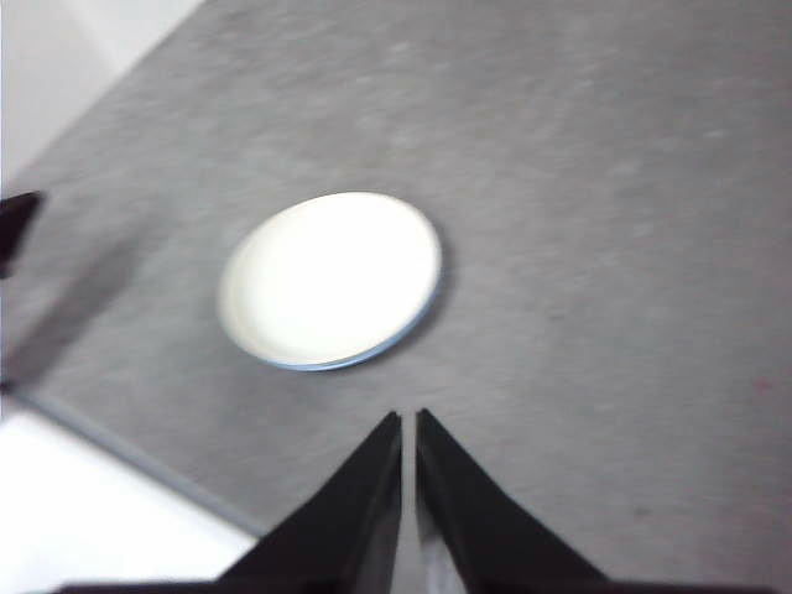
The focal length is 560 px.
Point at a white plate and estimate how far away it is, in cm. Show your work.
Position in the image: (334, 277)
Edges: (225, 327), (437, 236)
Apparent size = sqrt((437 - 225)**2 + (327 - 236)**2) = 231 px
Actual size ~ 21.8 cm
Depth = focal length * actual size / apparent size = 560 * 21.8 / 231 = 52.8 cm
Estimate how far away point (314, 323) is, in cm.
52.3
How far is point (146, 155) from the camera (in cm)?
73.2
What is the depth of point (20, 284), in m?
0.65
